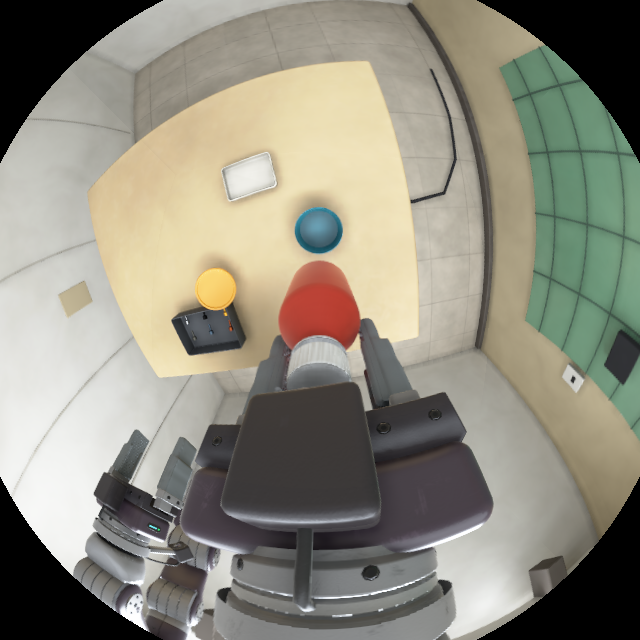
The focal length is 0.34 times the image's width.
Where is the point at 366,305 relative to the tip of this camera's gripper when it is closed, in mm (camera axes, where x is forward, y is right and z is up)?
(393, 117, 55)

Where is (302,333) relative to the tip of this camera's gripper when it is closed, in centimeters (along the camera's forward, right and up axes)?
(-4.7, -1.3, 1.0)

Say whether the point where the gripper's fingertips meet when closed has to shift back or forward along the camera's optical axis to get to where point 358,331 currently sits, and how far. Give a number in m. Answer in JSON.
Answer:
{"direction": "back", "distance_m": 0.022}

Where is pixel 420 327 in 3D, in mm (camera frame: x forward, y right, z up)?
(1556, 787, -59)

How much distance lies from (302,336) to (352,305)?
3.7 cm

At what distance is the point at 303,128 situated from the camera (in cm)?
34.7

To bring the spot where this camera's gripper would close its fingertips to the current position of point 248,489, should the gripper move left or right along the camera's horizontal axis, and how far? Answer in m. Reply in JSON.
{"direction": "left", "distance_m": 0.018}

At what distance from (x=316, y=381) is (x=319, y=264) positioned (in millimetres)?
113

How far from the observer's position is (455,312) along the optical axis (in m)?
1.50

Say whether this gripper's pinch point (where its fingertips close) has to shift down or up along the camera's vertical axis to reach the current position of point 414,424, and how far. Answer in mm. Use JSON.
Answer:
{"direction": "down", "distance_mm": 16}

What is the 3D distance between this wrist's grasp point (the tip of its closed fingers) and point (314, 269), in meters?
0.06

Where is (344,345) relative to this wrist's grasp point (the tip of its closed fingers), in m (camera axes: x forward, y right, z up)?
(-0.041, 0.009, 0.003)

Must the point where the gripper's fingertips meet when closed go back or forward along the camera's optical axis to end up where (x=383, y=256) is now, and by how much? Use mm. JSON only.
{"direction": "forward", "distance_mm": 333}

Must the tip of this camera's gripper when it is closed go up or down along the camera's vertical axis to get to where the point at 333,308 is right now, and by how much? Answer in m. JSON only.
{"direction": "up", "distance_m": 0.023}

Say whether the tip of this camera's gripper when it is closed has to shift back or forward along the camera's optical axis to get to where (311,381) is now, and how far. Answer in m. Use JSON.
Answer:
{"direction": "back", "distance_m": 0.072}

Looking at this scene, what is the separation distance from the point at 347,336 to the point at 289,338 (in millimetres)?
33

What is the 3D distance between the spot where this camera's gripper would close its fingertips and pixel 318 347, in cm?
6.8

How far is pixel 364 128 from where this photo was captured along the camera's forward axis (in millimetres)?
345

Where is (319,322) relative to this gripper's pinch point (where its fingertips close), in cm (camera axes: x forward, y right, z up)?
(-4.7, -0.5, 1.5)

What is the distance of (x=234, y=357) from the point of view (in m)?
0.63
